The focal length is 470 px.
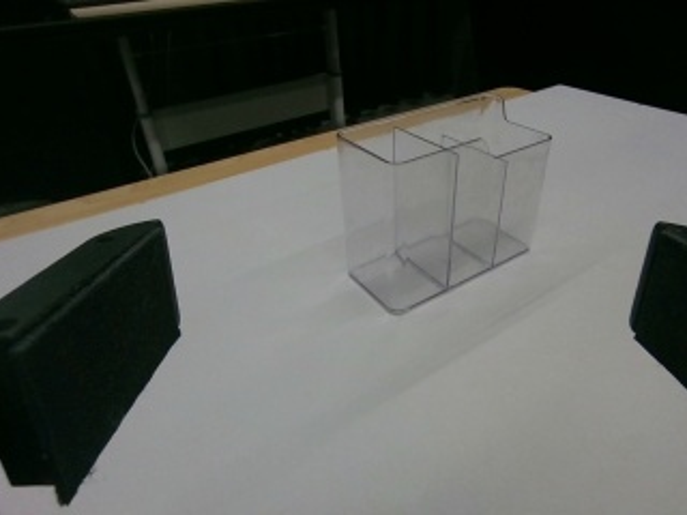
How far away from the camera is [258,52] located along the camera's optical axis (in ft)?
7.111

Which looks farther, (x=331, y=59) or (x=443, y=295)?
(x=331, y=59)

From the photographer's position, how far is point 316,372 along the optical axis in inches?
10.38

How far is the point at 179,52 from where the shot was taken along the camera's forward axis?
2.014 m

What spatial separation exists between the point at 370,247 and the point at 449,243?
50 millimetres

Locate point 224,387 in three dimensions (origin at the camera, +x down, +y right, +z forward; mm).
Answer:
(72, -65, 262)

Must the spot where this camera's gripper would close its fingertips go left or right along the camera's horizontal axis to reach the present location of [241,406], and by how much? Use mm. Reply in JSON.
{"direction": "left", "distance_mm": 70}

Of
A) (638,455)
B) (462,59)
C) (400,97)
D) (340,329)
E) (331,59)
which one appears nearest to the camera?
(638,455)

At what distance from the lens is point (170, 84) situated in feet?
6.732

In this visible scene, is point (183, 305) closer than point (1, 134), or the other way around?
point (183, 305)

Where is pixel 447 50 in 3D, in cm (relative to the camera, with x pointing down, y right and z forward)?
(-124.0, 62.5, 275.0)

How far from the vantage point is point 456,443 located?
21.8 centimetres

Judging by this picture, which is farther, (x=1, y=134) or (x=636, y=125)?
(x=1, y=134)

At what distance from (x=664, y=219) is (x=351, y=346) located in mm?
284

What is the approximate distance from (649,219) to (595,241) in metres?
0.062

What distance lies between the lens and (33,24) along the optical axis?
117.9 centimetres

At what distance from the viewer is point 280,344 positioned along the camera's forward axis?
285 mm

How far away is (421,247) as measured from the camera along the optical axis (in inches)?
10.87

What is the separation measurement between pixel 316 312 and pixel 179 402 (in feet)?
0.319

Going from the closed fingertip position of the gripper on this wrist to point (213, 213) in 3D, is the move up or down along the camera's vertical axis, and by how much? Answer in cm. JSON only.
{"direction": "up", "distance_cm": 4.2}

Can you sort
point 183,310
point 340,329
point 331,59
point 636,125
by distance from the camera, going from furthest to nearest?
point 331,59 > point 636,125 > point 183,310 > point 340,329

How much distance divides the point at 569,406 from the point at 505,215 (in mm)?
129

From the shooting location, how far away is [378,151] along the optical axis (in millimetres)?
296

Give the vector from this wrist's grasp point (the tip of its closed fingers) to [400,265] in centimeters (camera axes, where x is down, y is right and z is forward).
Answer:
(0.2, 1.8, 16.5)

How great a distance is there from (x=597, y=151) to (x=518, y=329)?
1.009 feet

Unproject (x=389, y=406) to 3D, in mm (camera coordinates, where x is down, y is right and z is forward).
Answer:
(77, 24, 239)

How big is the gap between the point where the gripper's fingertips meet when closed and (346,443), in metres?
0.144
